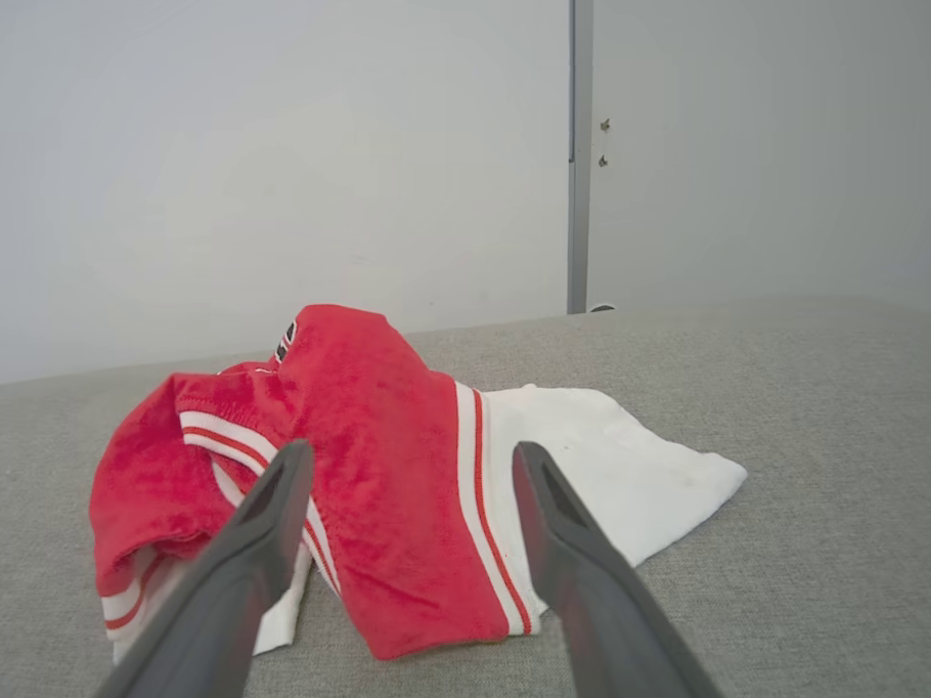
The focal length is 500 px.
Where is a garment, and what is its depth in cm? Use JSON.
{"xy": [413, 543], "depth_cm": 18.7}
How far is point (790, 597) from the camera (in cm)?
18.5
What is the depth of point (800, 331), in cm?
34.9
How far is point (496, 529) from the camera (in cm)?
21.5
